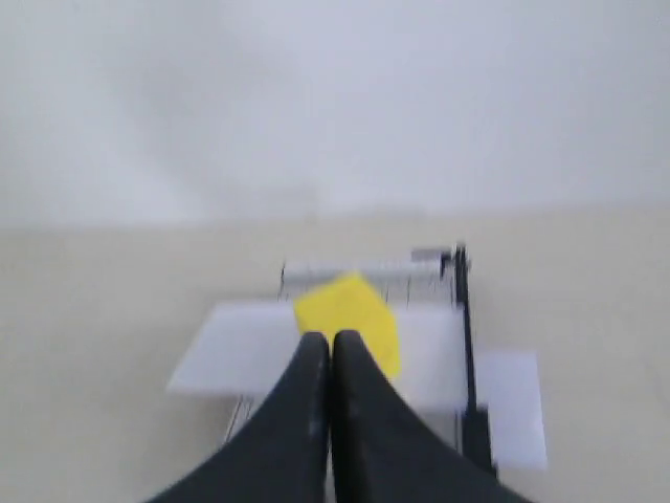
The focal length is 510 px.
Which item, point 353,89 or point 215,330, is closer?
point 215,330

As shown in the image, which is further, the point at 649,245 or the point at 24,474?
the point at 649,245

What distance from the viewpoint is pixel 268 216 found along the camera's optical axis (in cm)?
71.7

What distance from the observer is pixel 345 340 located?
0.359 ft

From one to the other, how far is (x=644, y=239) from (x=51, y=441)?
24.45 inches

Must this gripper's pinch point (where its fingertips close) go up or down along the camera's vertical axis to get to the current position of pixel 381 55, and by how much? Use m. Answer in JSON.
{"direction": "up", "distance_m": 0.219}

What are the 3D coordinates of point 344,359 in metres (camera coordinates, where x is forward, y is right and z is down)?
(0.100, 0.002, 0.025)

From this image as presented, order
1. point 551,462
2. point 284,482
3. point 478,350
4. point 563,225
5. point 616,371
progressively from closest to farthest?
point 284,482 < point 551,462 < point 616,371 < point 478,350 < point 563,225

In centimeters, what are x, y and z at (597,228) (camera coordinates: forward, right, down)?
(58.5, 29.6, -0.2)

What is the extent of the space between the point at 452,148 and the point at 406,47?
0.128 metres

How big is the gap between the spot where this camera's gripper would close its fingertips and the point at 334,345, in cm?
1.5

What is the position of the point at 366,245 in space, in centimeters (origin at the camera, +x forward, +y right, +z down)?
(64.0, 4.1, 1.9)

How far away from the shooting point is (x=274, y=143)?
646 millimetres

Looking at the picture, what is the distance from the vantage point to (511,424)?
407 mm

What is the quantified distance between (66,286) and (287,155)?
0.343m

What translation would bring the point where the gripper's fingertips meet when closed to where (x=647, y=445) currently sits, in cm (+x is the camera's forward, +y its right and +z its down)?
(25.4, 22.6, 12.3)

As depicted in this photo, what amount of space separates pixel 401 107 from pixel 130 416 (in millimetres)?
421

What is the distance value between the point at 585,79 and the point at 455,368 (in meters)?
0.326

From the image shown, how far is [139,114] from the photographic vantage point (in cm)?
66.3

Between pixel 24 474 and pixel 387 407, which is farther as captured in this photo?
pixel 24 474

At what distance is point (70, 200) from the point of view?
778mm

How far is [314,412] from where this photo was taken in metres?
0.083

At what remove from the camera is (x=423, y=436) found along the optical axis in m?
0.075

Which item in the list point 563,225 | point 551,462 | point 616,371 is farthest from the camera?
point 563,225

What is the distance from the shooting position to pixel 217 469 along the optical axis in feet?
0.216

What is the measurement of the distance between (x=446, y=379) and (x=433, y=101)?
0.310 metres

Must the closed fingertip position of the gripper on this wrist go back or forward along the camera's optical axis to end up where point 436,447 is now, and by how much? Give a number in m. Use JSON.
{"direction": "back", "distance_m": 0.048}
